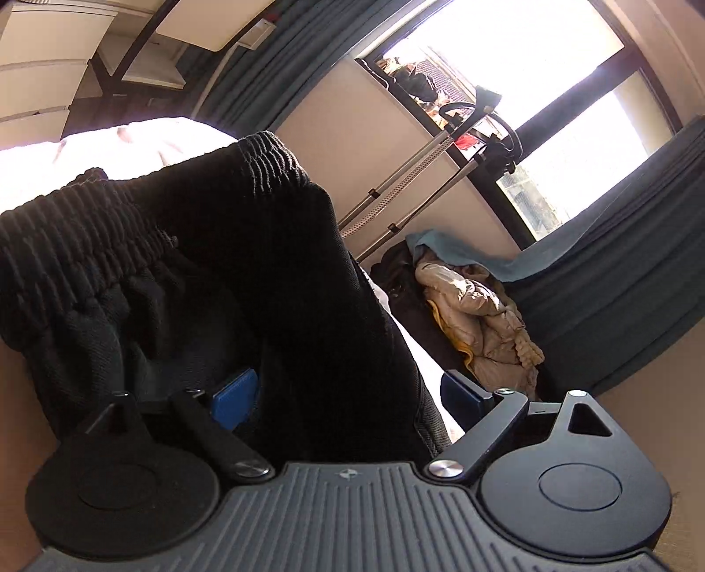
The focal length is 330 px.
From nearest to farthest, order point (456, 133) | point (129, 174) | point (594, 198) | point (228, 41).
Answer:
point (129, 174) → point (228, 41) → point (456, 133) → point (594, 198)

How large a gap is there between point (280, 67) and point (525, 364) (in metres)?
1.65

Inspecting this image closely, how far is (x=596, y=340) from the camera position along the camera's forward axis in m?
1.51

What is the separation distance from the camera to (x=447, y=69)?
1.33 meters

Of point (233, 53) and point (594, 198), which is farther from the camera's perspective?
point (594, 198)

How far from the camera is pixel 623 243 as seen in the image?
4.015 feet

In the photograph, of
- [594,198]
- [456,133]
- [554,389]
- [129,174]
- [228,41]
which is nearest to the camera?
[129,174]

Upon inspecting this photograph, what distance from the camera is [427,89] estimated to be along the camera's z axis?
140.4 cm

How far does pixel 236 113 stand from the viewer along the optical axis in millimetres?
1355

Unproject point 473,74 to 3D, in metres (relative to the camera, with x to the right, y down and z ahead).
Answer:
(0.621, -1.106, 1.305)

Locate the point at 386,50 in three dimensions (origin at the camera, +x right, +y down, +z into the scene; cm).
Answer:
(18.5, -121.3, 130.9)

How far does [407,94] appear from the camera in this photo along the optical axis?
1.34m

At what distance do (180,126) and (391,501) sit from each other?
1.353ft

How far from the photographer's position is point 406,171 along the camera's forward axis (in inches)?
46.37

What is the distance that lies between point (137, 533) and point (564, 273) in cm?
173.8

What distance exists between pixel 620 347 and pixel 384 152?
5.843 feet

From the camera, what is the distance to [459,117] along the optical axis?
105.0cm

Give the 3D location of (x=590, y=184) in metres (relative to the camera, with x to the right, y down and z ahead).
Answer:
(1.271, -0.580, 1.329)

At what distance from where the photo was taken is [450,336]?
1.11m

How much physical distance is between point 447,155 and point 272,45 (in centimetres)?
96.9

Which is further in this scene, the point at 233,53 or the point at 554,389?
the point at 554,389

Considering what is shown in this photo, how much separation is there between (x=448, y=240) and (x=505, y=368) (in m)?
0.59
